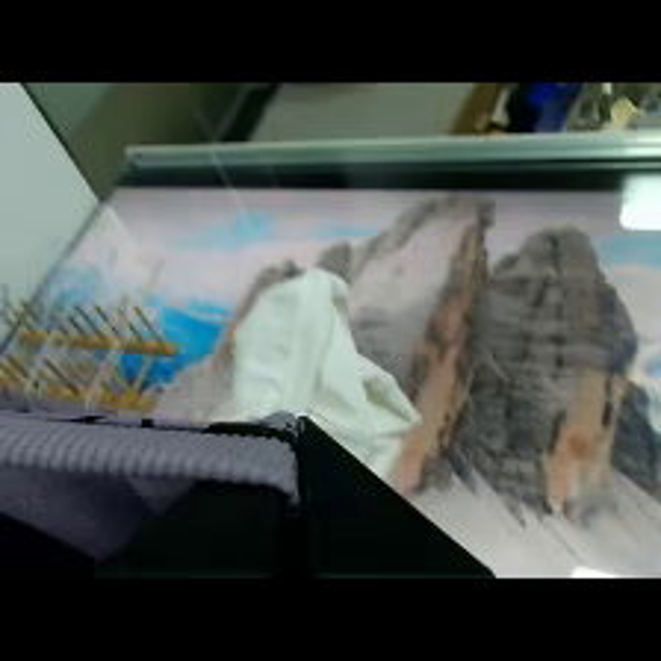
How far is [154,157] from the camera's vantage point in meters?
1.15

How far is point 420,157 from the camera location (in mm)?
917

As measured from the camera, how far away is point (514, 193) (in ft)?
2.75

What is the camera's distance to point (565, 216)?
31.08 inches

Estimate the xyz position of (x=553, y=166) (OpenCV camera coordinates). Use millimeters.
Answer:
(325, -242, 825)

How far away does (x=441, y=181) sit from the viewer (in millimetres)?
899

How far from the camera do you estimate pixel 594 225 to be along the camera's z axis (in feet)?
2.51

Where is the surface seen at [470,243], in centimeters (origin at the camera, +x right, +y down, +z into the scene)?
(22.2, -14.8, 81.7)

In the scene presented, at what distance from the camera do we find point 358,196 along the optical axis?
3.087 ft

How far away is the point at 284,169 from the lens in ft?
3.37

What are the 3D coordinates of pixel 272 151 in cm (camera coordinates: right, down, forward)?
(-2.0, -32.7, 103.4)

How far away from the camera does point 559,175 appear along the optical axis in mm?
831
